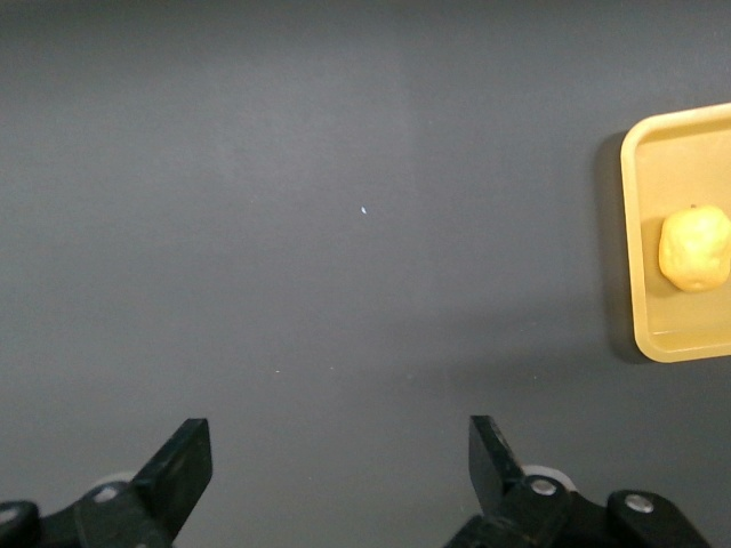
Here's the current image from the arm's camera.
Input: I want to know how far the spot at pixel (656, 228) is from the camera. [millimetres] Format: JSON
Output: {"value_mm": 487}
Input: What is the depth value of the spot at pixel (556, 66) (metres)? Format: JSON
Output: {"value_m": 0.472}
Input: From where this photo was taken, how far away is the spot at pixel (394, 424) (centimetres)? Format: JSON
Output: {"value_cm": 53.9}
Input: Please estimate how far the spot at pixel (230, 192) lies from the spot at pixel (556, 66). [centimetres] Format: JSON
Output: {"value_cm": 38.6}
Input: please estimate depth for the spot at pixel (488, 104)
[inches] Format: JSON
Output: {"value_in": 18.9}
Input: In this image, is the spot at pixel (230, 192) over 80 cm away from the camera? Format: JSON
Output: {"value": false}
